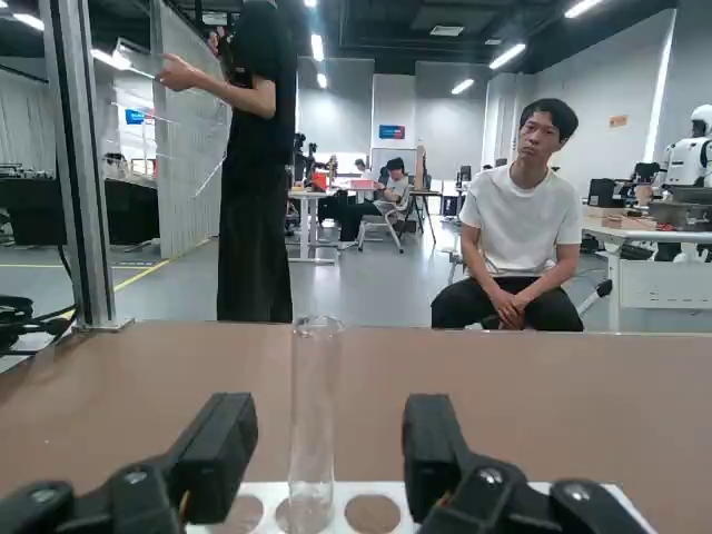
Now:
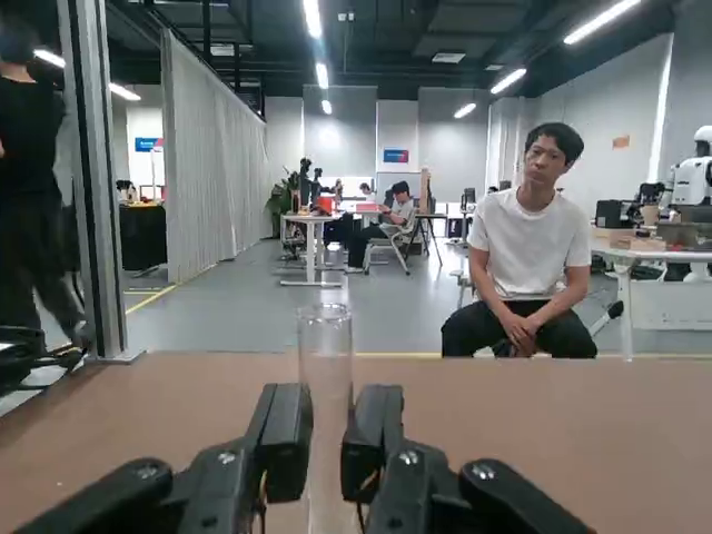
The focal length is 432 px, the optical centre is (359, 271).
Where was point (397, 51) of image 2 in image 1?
[395, 23]
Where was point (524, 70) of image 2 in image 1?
[524, 45]
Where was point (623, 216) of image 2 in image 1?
[616, 195]
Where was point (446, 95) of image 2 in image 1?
[444, 69]
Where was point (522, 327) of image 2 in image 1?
[511, 303]
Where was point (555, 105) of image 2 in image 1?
[555, 81]
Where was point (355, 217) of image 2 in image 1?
[349, 194]
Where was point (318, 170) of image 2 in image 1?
[313, 146]
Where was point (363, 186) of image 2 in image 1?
[358, 162]
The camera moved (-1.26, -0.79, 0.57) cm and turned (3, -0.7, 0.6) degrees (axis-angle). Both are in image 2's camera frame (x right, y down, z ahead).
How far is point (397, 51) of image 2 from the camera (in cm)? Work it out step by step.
Same point in image 1: (395, 23)
Lens distortion: small
With the camera's turn undone = (395, 23) rotated by (-3, 0.7, -0.6) degrees = (397, 52)
Disparity in y = 52 - 51 = 1 px, too small to triangulate
Depth: about 646.1 cm
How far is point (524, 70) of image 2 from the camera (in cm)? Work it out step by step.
Same point in image 1: (524, 45)
Lens distortion: small
With the camera's turn undone = (524, 45) rotated by (-3, 0.7, -0.6) degrees = (524, 70)
Disparity in x = 524 - 524 = 0 px, too small to triangulate
Depth: about 615.1 cm
